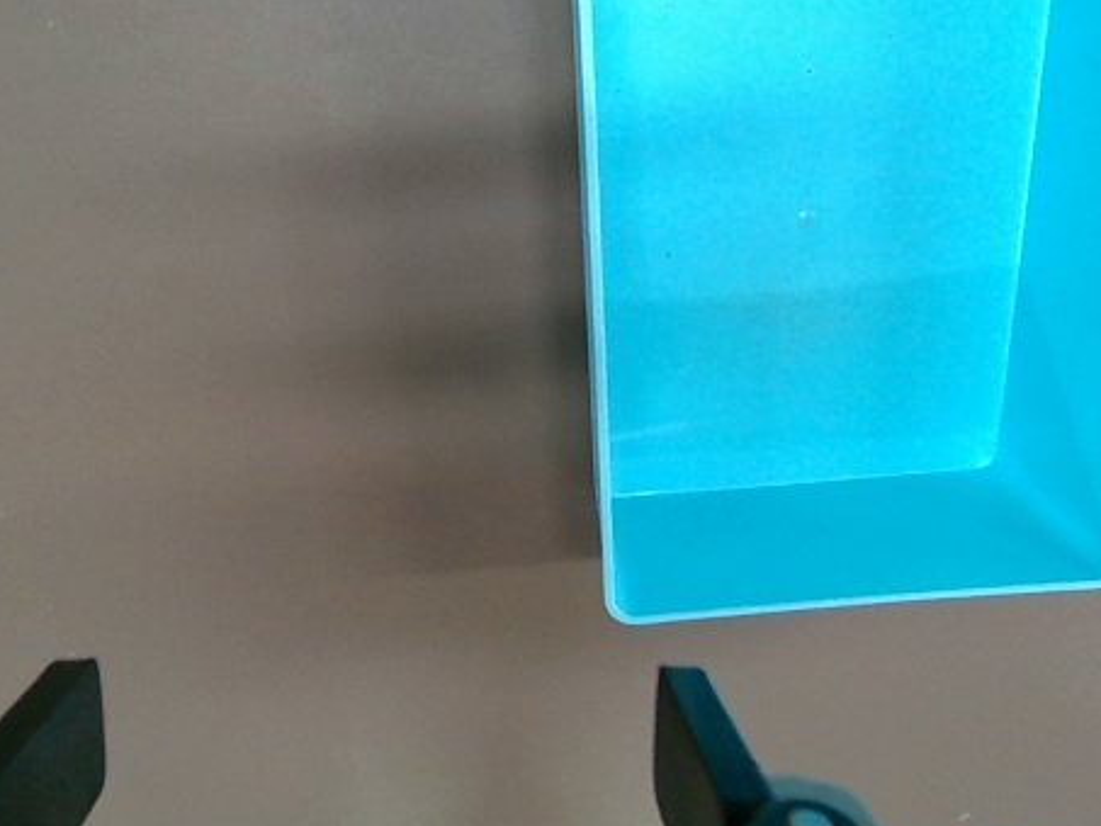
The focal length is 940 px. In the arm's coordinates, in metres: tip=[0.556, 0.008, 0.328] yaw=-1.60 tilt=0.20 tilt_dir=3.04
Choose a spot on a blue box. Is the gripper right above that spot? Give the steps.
Blue box: at (900, 66)
Where the gripper would land: (432, 263)
Offset right in the picture ~ 0.223 m
Offset up in the picture ~ 0.096 m
Picture right, in the arm's axes = (cos(yaw), sin(yaw)) = (cos(-1.60), sin(-1.60)) = (-0.029, -1.000)
Picture up, in the arm's axes = (-sin(yaw), cos(yaw)) = (1.000, -0.029)
Move = offset right * picture right + offset up * picture up = 0.223 * (-0.029, -1.000) + 0.096 * (1.000, -0.029) = (0.090, -0.226) m
Goal = tip + move = (0.556, 0.008) + (0.090, -0.226) = (0.646, -0.218) m
Distance to move = sqrt(0.090**2 + (-0.226)**2) = 0.243 m
Lined up (within 0.02 m)? 0.243 >= 0.02, so no
